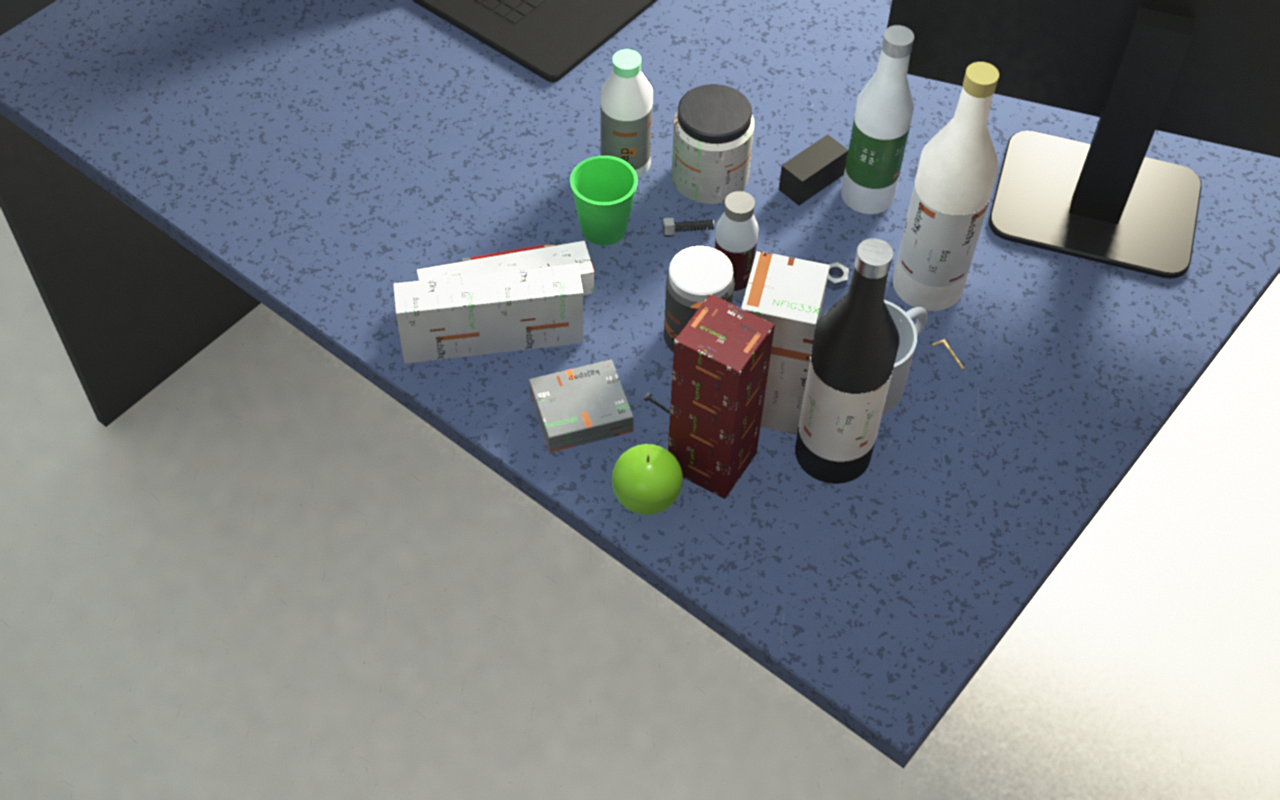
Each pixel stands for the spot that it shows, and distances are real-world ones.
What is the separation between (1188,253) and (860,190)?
0.362 m

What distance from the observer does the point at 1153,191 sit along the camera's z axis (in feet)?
5.798

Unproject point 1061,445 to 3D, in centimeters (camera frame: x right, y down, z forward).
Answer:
(42.1, 4.5, 157.6)

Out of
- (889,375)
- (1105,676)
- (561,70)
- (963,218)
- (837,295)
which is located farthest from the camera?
(1105,676)

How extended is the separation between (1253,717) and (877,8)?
1.117 m

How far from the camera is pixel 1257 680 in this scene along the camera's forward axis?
2.242 m

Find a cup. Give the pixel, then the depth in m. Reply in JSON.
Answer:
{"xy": [603, 188], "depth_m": 1.720}

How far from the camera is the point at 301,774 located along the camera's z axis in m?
2.135

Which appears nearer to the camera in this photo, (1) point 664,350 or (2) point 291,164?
(1) point 664,350

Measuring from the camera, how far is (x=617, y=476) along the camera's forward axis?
4.885ft

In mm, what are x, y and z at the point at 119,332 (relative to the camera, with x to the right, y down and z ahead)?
(-780, -101, 2364)

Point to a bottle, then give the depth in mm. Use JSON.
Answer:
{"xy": [849, 374], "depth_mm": 1400}

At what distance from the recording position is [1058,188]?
1767 millimetres

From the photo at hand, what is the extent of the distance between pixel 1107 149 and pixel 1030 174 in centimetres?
13.1

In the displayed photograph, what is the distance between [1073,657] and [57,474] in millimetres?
1538

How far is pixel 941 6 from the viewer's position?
5.293 feet

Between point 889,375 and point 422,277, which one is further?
point 422,277

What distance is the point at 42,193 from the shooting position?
2.088 metres

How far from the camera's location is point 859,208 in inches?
68.90
